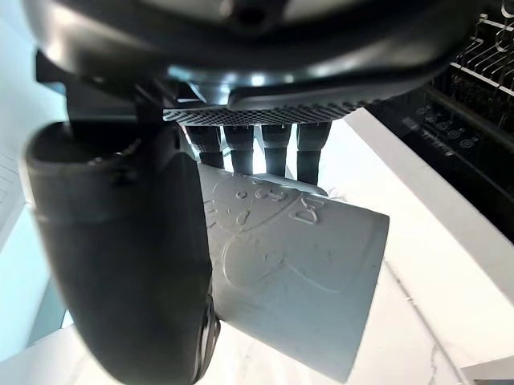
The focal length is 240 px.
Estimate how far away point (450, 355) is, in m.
0.587
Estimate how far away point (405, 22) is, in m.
0.040
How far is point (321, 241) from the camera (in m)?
0.088
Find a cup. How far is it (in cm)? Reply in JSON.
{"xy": [299, 269], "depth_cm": 8.4}
